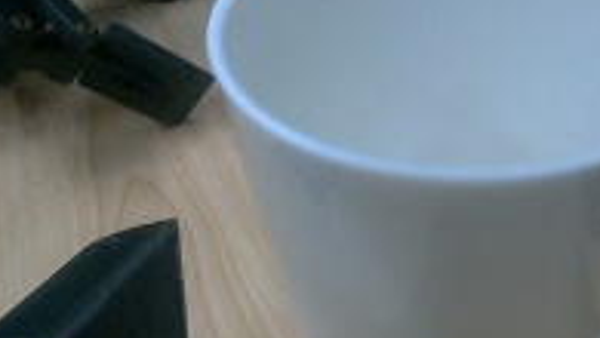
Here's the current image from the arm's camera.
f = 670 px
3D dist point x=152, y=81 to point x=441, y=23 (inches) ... 5
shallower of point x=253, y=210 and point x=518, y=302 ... point x=518, y=302
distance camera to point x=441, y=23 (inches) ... 5
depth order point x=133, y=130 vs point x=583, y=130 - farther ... point x=133, y=130
